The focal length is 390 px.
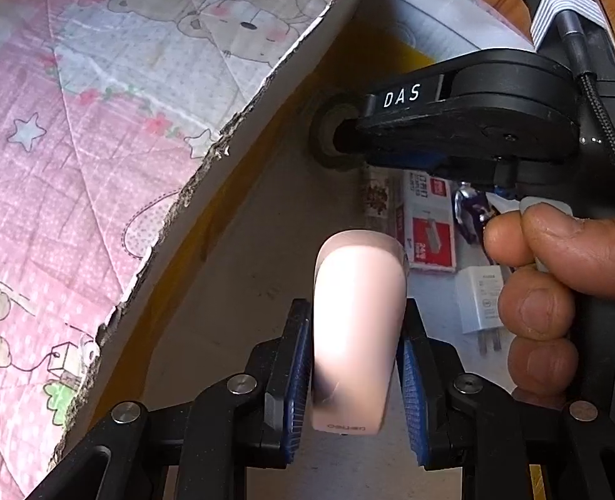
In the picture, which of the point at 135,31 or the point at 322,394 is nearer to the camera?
the point at 322,394

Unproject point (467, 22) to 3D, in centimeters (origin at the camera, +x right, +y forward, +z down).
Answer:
(8.5, 17.0, -12.3)

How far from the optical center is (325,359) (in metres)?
0.10

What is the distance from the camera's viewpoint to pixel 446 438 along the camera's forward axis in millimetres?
68

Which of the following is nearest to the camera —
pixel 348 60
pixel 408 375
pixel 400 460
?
pixel 408 375

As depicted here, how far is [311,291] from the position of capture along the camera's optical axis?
8.61 inches

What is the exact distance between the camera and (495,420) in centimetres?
6.6

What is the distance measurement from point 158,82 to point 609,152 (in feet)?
0.85

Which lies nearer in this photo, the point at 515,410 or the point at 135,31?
the point at 515,410

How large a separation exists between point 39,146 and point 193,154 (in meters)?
0.11

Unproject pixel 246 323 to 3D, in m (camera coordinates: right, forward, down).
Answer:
(-0.033, 0.204, 0.040)

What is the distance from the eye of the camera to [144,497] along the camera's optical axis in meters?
0.06

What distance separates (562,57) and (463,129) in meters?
0.04

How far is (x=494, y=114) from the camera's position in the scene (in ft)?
0.29

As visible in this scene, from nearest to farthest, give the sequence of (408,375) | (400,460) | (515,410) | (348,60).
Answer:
(515,410) → (408,375) → (400,460) → (348,60)

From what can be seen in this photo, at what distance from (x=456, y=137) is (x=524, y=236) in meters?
0.04

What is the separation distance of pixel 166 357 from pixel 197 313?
29mm

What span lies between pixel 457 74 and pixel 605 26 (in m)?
0.05

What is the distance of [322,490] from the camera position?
0.18 meters

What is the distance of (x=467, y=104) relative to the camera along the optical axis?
3.61 inches

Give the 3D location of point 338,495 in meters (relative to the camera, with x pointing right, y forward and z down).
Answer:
(0.013, 0.185, 0.138)

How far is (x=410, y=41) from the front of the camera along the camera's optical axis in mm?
198

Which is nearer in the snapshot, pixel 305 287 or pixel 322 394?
pixel 322 394
